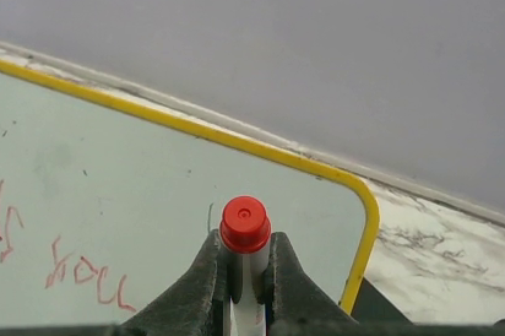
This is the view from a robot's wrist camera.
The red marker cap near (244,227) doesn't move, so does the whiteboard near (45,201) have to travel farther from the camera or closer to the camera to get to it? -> Closer
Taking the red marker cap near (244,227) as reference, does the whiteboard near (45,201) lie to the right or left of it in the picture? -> Left
